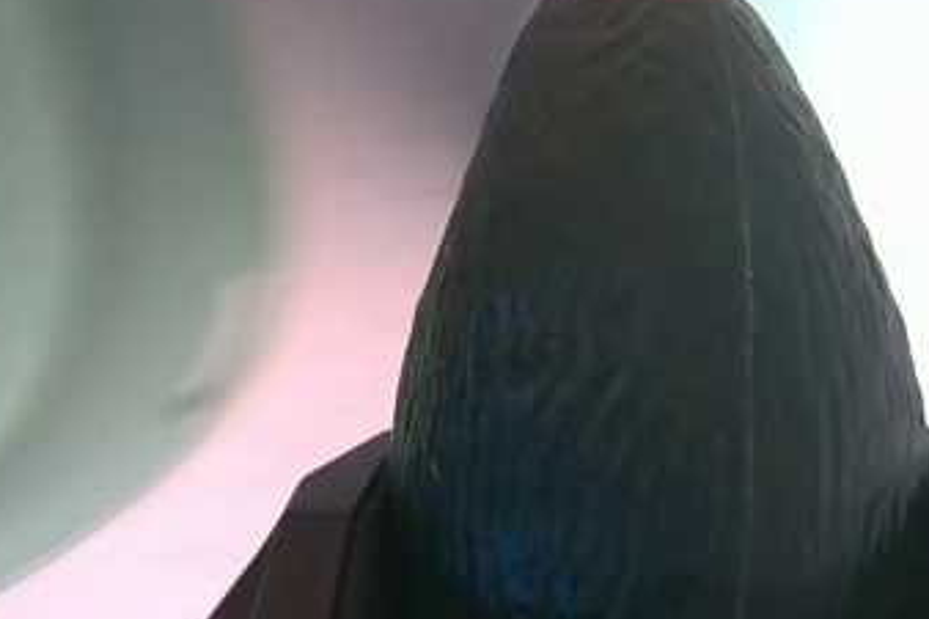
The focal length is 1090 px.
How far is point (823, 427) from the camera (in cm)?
8.8
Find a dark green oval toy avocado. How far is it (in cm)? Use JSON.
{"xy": [661, 455], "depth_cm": 8.5}
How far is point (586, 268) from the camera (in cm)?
8.6
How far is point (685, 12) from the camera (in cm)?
9.4
